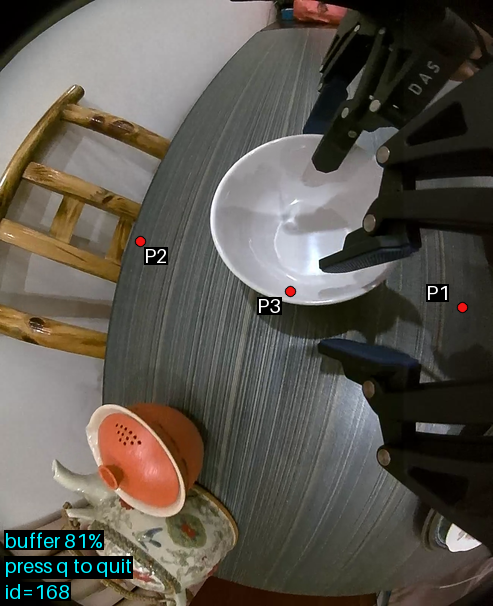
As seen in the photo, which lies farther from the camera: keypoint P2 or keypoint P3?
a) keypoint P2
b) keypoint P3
a)
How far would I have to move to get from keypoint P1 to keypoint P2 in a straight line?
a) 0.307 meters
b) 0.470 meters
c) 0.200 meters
a)
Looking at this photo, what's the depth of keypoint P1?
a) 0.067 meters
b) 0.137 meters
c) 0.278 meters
b)
